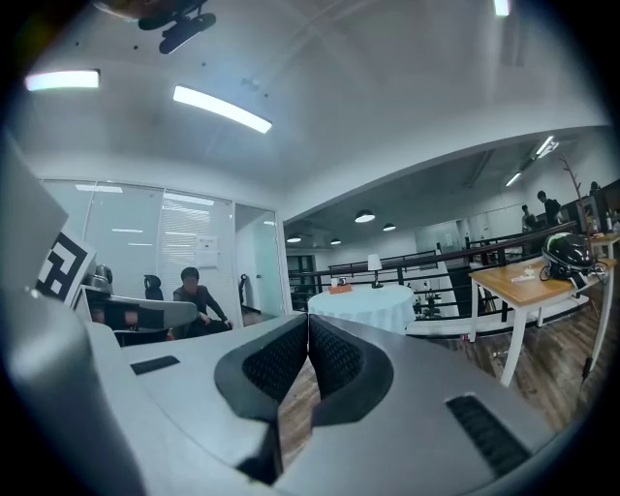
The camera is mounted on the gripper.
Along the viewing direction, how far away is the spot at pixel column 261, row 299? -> 3.239m
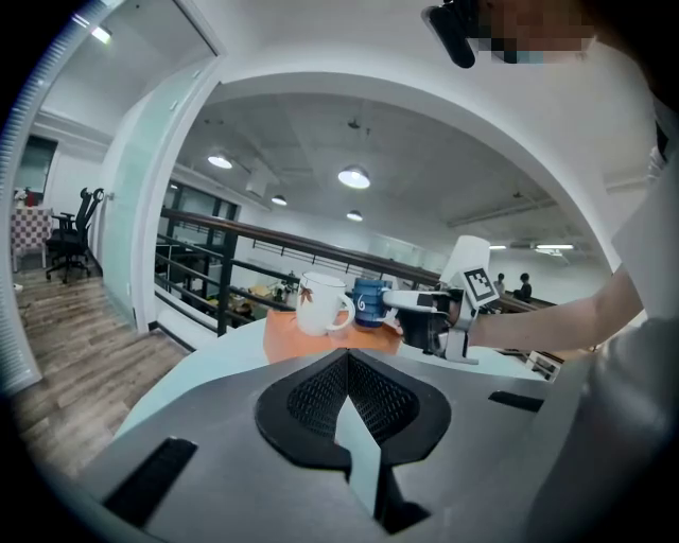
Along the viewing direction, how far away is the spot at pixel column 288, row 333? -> 0.230m
